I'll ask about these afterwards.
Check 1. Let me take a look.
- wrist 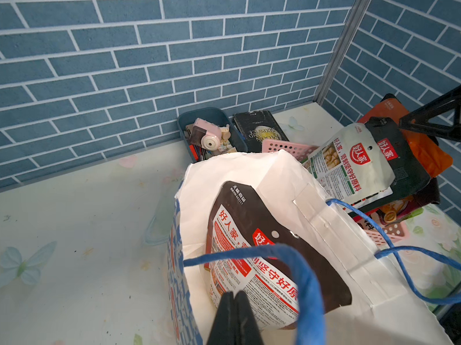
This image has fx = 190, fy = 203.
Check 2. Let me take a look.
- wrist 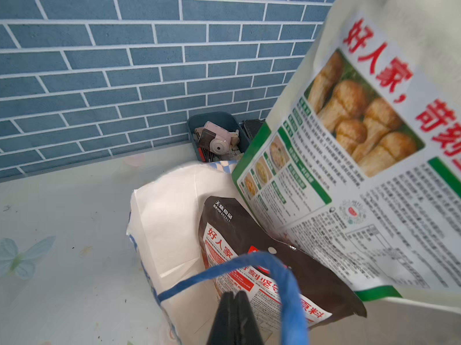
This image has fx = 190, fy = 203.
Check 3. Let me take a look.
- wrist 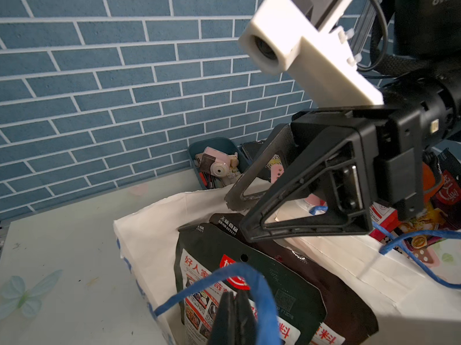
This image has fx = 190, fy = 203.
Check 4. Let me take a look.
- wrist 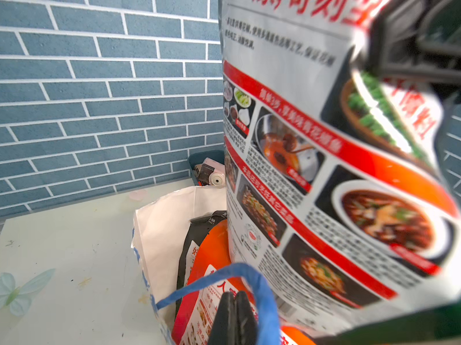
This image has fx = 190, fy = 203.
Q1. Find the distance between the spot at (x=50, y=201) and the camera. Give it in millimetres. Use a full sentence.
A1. The camera is separated from the spot at (x=50, y=201) by 541 mm.

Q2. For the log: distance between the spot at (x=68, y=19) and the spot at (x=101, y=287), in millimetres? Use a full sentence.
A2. Between the spot at (x=68, y=19) and the spot at (x=101, y=287), the distance is 502 mm.

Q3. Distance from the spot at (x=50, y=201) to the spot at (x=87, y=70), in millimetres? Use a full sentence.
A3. Going straight from the spot at (x=87, y=70) to the spot at (x=50, y=201) covers 354 mm.

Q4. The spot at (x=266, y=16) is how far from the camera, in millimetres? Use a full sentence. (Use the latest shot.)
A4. In camera coordinates, the spot at (x=266, y=16) has a depth of 80 mm.

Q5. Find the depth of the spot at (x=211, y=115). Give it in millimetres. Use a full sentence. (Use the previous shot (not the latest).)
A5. Relative to the camera, the spot at (x=211, y=115) sits at a depth of 636 mm.

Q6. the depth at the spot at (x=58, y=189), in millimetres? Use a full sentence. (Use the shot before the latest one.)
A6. By my estimate, the spot at (x=58, y=189) is 535 mm from the camera.

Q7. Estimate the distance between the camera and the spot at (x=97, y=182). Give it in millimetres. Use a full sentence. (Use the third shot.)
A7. The distance from the camera to the spot at (x=97, y=182) is 573 mm.

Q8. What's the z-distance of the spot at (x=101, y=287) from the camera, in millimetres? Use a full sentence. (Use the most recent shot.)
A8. The estimated depth of the spot at (x=101, y=287) from the camera is 397 mm.

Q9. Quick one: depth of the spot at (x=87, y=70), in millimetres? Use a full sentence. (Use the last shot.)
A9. The range from the camera to the spot at (x=87, y=70) is 443 mm.

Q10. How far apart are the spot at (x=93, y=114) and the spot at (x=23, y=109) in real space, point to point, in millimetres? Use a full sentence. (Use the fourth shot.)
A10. The Euclidean distance from the spot at (x=93, y=114) to the spot at (x=23, y=109) measures 121 mm.

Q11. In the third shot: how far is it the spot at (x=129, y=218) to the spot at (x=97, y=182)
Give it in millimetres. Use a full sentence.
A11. Taking depth into account, the spot at (x=129, y=218) and the spot at (x=97, y=182) are 499 mm apart.

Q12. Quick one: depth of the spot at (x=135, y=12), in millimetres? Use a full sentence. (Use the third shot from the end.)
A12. The distance from the camera to the spot at (x=135, y=12) is 412 mm.

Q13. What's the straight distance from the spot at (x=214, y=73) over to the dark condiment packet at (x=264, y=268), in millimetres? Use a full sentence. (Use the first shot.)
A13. The 3D distance between the spot at (x=214, y=73) and the dark condiment packet at (x=264, y=268) comes to 556 mm.

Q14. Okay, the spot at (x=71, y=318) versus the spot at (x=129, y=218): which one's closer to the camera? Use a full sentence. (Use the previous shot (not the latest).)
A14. Of the two, the spot at (x=71, y=318) and the spot at (x=129, y=218), the one nearest the camera is the spot at (x=129, y=218).

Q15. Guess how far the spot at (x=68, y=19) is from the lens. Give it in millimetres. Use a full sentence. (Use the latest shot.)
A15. The camera sees the spot at (x=68, y=19) at a depth of 392 mm.

